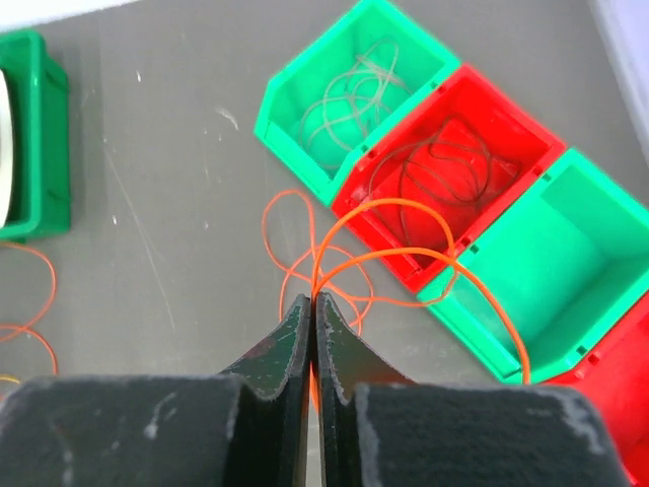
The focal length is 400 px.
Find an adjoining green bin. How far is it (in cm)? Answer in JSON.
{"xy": [318, 136], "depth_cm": 45.1}
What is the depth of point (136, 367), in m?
0.427
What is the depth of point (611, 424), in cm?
36.1
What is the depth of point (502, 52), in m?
0.451
